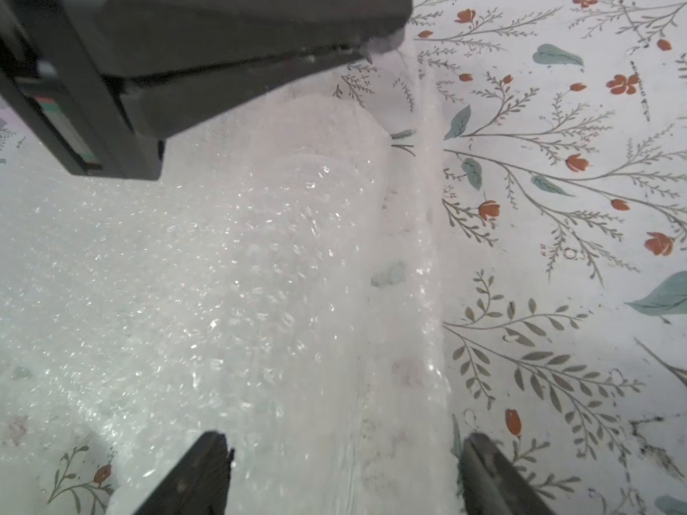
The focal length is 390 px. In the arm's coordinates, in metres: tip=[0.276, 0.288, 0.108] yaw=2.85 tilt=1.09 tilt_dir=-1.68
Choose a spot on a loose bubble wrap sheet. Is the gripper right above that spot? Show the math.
Loose bubble wrap sheet: at (166, 282)
Going straight down, the gripper lands at: (415, 484)
Error right in the picture ≈ -0.160 m
Error up in the picture ≈ 0.114 m
Picture right, in the arm's axes = (cos(yaw), sin(yaw)) = (cos(2.85), sin(2.85)) = (-0.958, 0.287)
Picture up, in the arm's axes = (-sin(yaw), cos(yaw)) = (-0.287, -0.958)
Move = error right * picture right + error up * picture up = -0.160 * (-0.958, 0.287) + 0.114 * (-0.287, -0.958) = (0.121, -0.155) m
Target = tip + move = (0.276, 0.288) + (0.121, -0.155) = (0.397, 0.133) m
Length of the move = sqrt(0.121^2 + (-0.155)^2) = 0.197 m
Lined up (within 0.02 m)? 0.197 >= 0.02, so no
